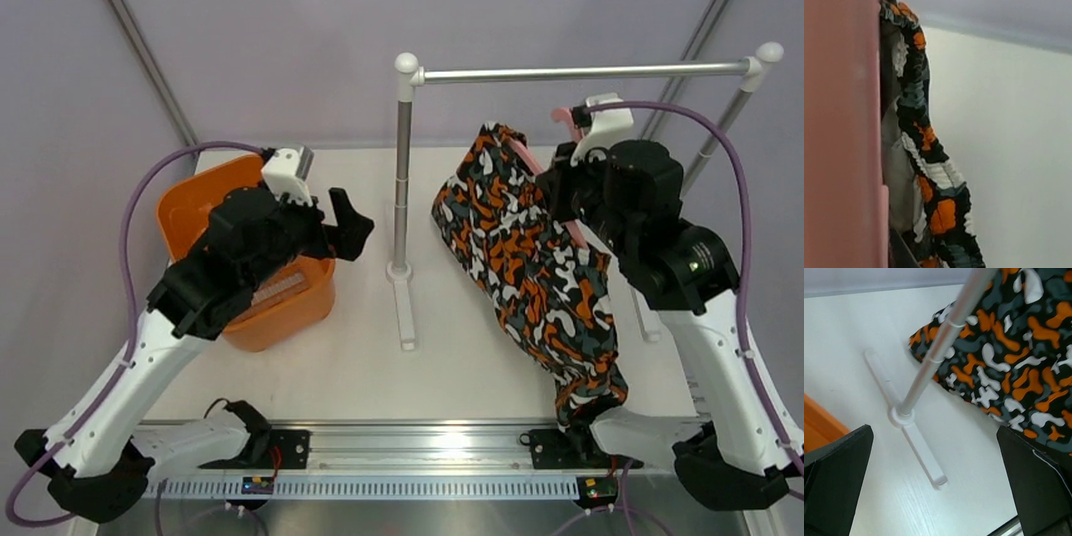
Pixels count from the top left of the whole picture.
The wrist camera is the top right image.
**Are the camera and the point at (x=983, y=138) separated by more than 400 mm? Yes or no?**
Yes

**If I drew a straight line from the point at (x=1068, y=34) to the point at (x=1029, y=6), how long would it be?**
7.8 cm

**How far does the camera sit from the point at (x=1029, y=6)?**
69.8 cm

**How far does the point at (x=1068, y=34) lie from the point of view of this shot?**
73.0 cm

